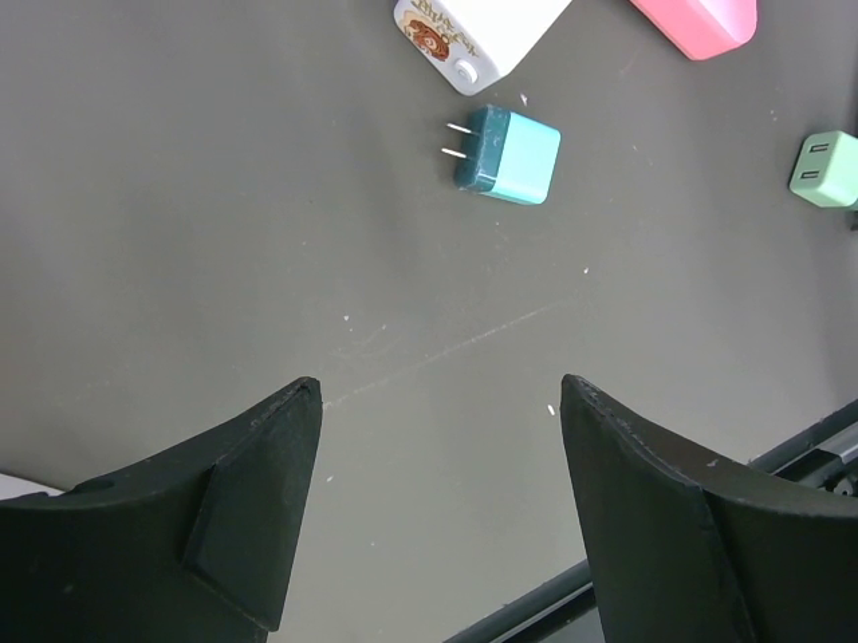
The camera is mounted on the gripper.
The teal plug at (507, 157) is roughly 5.0cm across.
